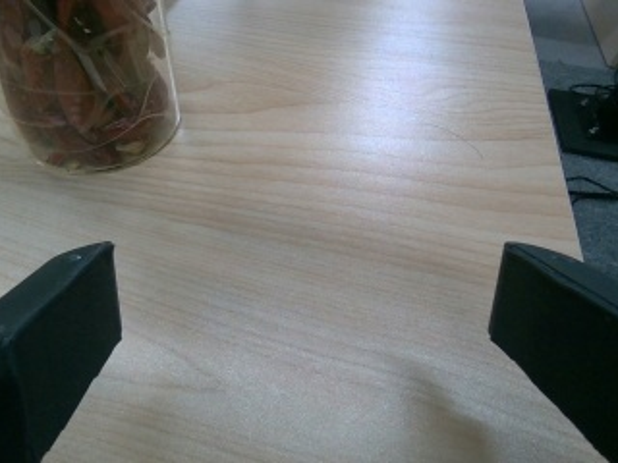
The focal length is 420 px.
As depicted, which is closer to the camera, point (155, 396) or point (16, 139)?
point (155, 396)

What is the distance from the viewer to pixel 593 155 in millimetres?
1244

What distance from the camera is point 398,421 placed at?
0.108m

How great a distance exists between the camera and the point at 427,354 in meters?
0.120

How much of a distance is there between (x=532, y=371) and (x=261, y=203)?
0.095 metres

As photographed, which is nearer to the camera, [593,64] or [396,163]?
[396,163]

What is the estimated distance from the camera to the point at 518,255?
0.087 meters

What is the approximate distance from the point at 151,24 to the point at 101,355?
109mm

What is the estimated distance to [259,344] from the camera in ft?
0.382

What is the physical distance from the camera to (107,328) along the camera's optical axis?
0.078m

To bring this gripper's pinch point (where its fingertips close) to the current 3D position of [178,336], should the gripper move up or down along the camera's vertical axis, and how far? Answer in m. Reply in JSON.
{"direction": "down", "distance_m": 0.023}

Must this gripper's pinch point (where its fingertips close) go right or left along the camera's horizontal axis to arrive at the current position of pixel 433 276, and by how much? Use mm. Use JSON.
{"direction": "right", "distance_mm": 41}

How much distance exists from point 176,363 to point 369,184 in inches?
3.65

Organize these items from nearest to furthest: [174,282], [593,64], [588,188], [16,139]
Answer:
[174,282], [16,139], [588,188], [593,64]

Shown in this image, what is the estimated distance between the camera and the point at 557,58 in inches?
62.51

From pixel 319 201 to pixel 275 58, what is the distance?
3.84 inches

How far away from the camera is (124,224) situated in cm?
13.8

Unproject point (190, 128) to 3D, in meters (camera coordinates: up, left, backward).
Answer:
(0.043, 0.050, -0.171)

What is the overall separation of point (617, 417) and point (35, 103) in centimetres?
16.3

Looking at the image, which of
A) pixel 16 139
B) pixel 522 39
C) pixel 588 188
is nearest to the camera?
pixel 16 139

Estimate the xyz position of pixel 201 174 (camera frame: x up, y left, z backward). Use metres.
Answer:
(0.021, 0.041, -0.155)

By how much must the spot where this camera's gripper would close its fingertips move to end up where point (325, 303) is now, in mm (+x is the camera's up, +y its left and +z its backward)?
(-15, -7, -14)

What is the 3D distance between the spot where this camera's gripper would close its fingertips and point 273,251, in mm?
26

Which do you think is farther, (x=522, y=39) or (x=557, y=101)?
(x=557, y=101)

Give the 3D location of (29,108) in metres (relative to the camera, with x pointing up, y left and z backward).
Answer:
(0.040, 0.092, -0.129)

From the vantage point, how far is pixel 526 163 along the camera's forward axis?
0.174m
